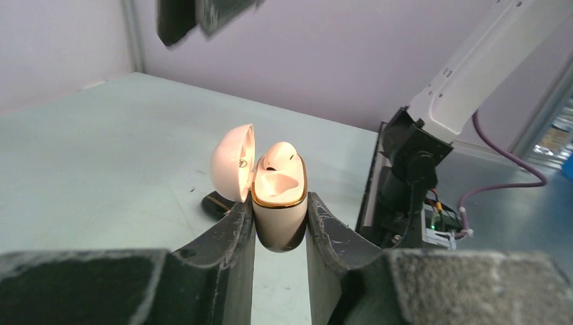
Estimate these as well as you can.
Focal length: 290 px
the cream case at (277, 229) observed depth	11.3 cm
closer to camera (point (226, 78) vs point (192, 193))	point (192, 193)
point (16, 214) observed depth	37.6 cm
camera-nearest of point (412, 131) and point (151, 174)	point (412, 131)
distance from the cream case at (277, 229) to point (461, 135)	70.8 cm
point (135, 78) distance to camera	80.2 cm
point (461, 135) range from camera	68.1 cm
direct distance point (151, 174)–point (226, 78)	41.5 cm
